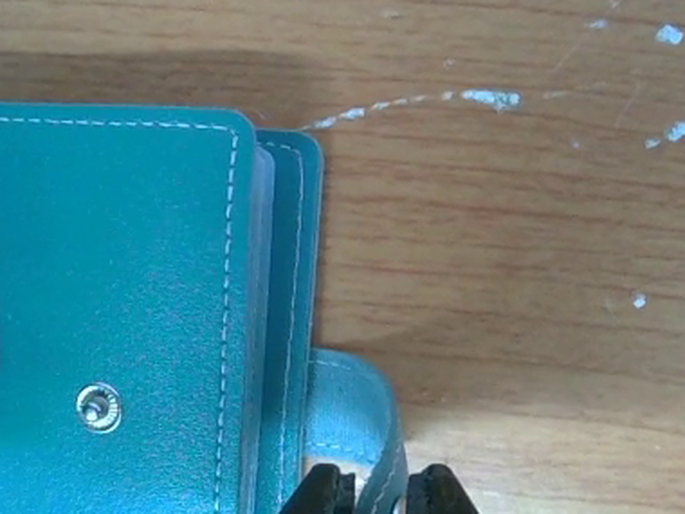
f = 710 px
**Question:** When laying out callouts, which side of the metal snap stud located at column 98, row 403, left or right, is farther from the gripper? Return JSON.
**Answer:** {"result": "left"}

**Question:** Splitting the image down the middle, would the left piece hold more or less of the metal snap stud than the right piece? Return JSON.
**Answer:** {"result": "more"}

